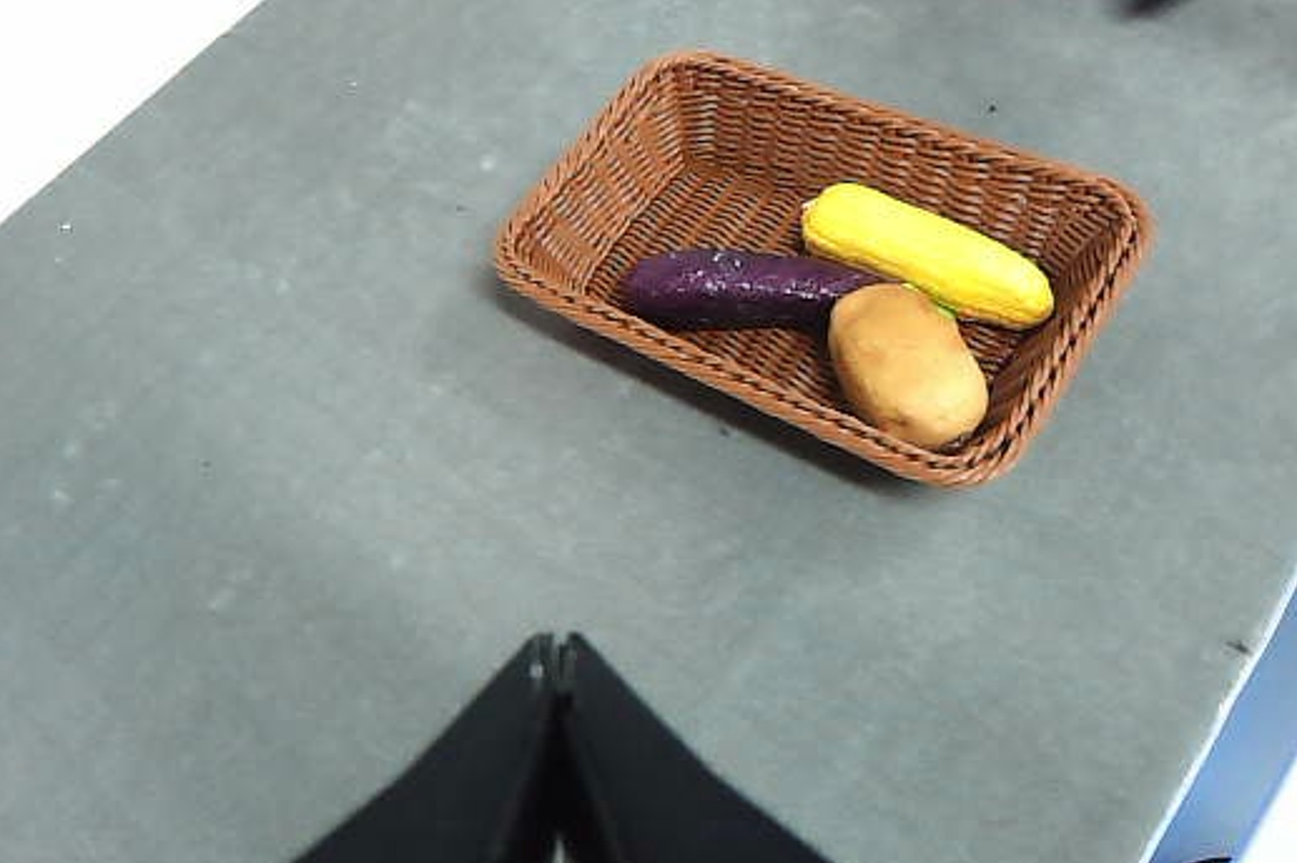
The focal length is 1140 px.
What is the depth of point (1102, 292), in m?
0.539
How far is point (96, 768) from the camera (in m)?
0.566
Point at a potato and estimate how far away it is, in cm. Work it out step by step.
Pixel: (906, 370)
Edge pixels: (846, 397), (961, 336)
Size in pixels = sqrt((961 - 846)**2 + (397 - 336)**2) = 130 px
Physical size ~ 6.1 cm
Depth = focal length * physical size / size in pixels = 1140 * 6.1 / 130 = 53.5 cm
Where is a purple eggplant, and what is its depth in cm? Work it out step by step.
Pixel: (683, 289)
Edge pixels: (623, 288), (854, 288)
Size in pixels = 854 - 623 = 231 px
Physical size ~ 12.0 cm
Depth = focal length * physical size / size in pixels = 1140 * 12.0 / 231 = 59.2 cm
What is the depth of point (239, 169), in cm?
79.1
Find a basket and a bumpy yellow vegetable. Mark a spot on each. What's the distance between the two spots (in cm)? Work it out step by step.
Basket: pixel (706, 151), depth ~ 70.1 cm
Bumpy yellow vegetable: pixel (856, 227), depth ~ 60.6 cm
Gap across the image ~ 9.3 cm
Depth gap = 70.1 - 60.6 = 9.5 cm
Straight-line distance = sqrt(gap across the image**2 + depth gap**2) = sqrt(9.3**2 + 9.5**2) = 13.3 cm
